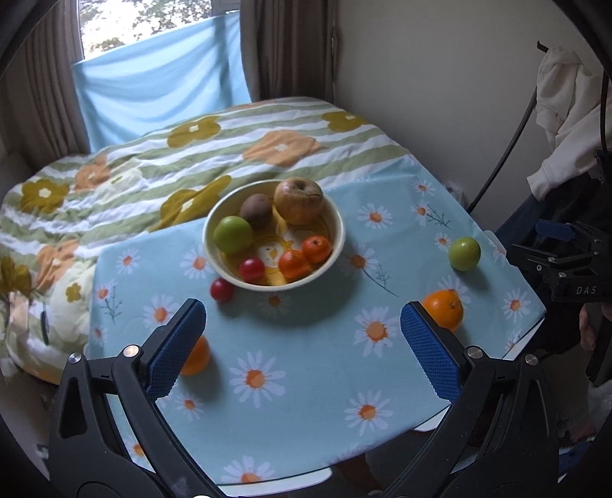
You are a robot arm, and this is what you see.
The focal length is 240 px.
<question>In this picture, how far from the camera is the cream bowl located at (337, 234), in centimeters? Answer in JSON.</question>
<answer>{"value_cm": 33.0}</answer>
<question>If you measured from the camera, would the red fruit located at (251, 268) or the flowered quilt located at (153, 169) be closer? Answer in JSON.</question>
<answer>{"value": "red fruit"}</answer>
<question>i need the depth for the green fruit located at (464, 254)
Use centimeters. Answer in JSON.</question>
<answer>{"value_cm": 29.1}</answer>
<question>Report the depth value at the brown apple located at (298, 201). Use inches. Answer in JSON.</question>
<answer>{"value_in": 12.3}</answer>
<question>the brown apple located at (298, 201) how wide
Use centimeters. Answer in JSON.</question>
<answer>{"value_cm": 7.2}</answer>
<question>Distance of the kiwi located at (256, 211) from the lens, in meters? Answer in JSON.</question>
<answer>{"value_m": 0.333}</answer>
